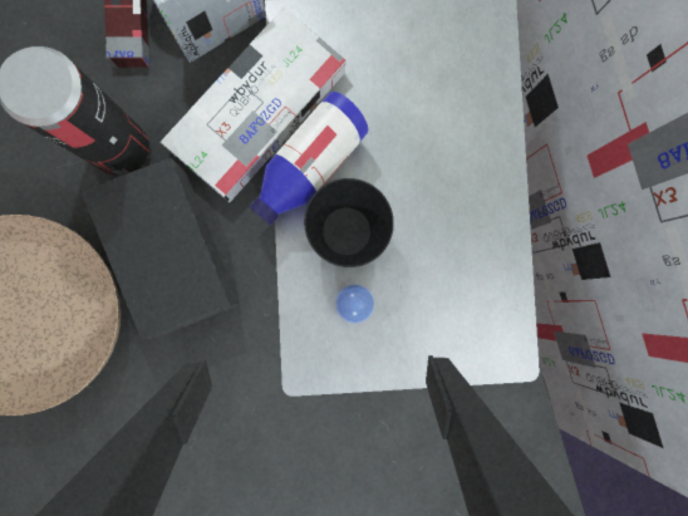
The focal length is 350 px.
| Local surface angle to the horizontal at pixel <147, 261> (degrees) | 0 |
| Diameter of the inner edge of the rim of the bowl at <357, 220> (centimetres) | 9 |
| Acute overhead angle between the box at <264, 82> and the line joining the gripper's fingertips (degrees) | 48 |
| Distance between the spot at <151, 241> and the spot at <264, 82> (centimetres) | 21 |
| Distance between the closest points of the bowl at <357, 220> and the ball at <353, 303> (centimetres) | 2 |
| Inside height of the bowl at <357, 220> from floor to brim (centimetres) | 4 |
